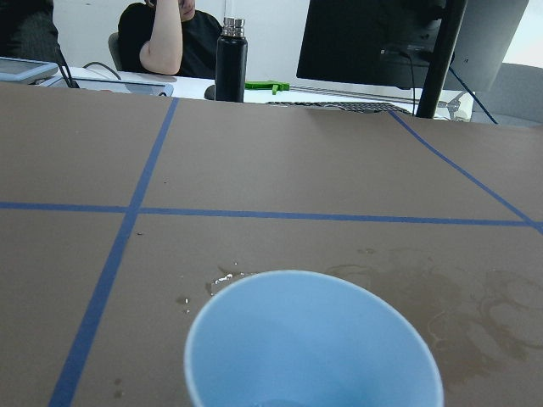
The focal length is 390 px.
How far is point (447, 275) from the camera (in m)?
0.310
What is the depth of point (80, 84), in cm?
96.4
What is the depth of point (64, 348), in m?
0.210
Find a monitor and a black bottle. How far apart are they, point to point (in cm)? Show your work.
Monitor: pixel (357, 41), depth ≈ 79.8 cm
Black bottle: pixel (229, 72), depth ≈ 90.0 cm
Difference in the image plane ≈ 27.4 cm
Depth difference = 90.0 - 79.8 = 10.2 cm
Total distance = √(difference in the image plane² + depth difference²) = √(27.4² + 10.2²) = 29.2 cm
